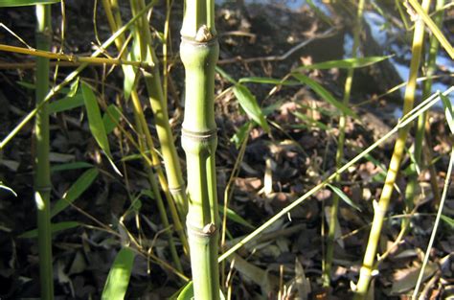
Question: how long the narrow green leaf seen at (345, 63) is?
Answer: It's 10.5 centimeters long.

